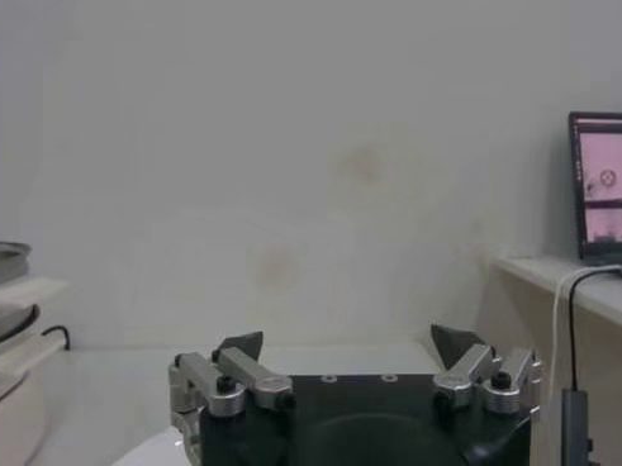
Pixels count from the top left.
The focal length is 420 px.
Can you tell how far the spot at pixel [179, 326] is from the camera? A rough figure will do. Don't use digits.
seventy-four centimetres
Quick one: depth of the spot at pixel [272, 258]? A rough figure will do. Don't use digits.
seventy-three centimetres
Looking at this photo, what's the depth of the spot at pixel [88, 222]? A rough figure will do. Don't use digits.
seventy-one centimetres
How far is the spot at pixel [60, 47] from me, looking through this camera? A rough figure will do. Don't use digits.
sixty-nine centimetres
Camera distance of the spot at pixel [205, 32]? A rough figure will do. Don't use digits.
sixty-nine centimetres
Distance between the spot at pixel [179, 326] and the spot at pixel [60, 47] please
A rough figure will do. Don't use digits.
forty-nine centimetres
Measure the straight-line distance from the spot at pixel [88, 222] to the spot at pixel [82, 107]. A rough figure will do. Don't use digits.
nineteen centimetres
